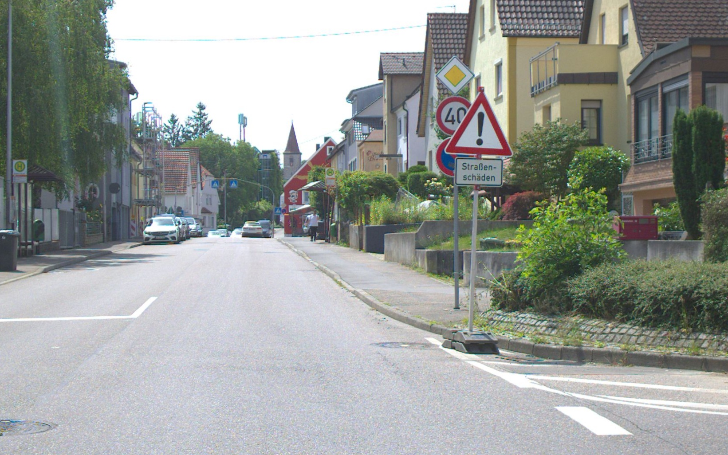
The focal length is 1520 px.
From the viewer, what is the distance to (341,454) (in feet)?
31.2

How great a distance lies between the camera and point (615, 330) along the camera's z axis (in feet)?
55.5

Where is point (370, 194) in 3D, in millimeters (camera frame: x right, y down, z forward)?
(297, -1490, 69016)

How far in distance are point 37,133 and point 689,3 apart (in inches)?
858

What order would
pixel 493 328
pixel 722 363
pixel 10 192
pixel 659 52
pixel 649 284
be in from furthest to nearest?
pixel 10 192 > pixel 659 52 > pixel 493 328 > pixel 649 284 > pixel 722 363

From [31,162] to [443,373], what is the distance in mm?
35557

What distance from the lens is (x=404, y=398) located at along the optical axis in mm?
12262

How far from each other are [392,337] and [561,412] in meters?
7.34

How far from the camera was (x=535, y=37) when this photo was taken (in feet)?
188

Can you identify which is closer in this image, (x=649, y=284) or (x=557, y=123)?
(x=649, y=284)

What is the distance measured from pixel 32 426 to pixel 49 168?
4117cm

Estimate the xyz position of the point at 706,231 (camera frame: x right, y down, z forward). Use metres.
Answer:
(5.25, 0.06, 23.40)

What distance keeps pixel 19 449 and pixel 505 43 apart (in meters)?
52.4

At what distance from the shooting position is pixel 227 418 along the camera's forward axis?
1105 centimetres

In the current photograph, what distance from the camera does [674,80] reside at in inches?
1346

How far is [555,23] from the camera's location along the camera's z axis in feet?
189

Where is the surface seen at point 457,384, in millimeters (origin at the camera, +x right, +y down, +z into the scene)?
(827, 1374, 13408)

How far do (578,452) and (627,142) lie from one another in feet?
120

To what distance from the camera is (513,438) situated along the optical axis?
10159 millimetres

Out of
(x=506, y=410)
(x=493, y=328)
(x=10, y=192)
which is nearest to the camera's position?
(x=506, y=410)

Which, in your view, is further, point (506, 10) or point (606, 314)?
point (506, 10)

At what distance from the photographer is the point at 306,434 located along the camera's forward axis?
1025cm

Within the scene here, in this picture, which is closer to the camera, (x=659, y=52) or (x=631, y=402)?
(x=631, y=402)
